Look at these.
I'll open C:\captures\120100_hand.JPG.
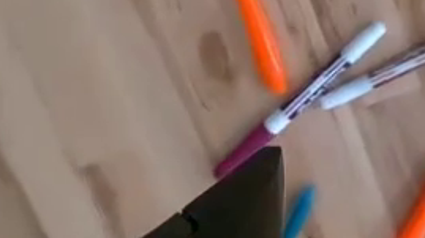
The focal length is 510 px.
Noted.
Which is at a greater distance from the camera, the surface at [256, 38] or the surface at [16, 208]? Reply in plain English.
Between the surface at [256, 38] and the surface at [16, 208], the one lying at greater depth is the surface at [16, 208].
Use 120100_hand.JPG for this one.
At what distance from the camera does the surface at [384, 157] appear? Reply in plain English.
The surface at [384, 157] is at a depth of 31.1 cm.
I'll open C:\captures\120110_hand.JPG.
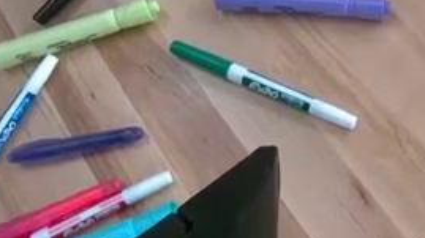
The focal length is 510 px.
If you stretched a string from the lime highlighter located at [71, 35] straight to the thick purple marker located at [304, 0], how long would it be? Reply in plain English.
Straight-line distance, the lime highlighter located at [71, 35] to the thick purple marker located at [304, 0]: 16.5 cm.
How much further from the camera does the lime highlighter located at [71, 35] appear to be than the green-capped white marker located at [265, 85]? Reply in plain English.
The offset in depth of the lime highlighter located at [71, 35] relative to the green-capped white marker located at [265, 85] is 5.2 cm.
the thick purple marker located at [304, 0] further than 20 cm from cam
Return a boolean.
True
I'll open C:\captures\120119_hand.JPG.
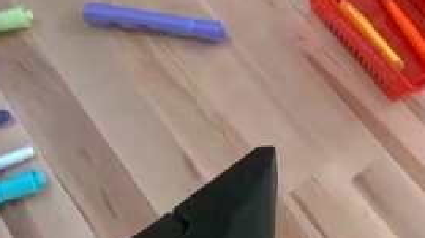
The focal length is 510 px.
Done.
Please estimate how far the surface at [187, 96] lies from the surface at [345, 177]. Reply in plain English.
The 3D distance between the surface at [187, 96] and the surface at [345, 177] comes to 15.0 cm.
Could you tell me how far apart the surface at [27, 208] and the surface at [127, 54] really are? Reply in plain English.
The vector from the surface at [27, 208] to the surface at [127, 54] has a length of 14.5 cm.
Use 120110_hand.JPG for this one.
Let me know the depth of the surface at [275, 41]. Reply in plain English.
Seen from the camera, the surface at [275, 41] lies at a depth of 34.9 cm.
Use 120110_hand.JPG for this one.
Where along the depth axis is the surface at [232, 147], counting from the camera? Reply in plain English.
From the lens, the surface at [232, 147] is about 33.5 cm away.
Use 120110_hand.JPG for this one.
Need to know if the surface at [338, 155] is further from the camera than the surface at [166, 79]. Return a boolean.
False
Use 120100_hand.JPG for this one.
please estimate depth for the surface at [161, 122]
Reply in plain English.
The depth at the surface at [161, 122] is 33.9 cm.
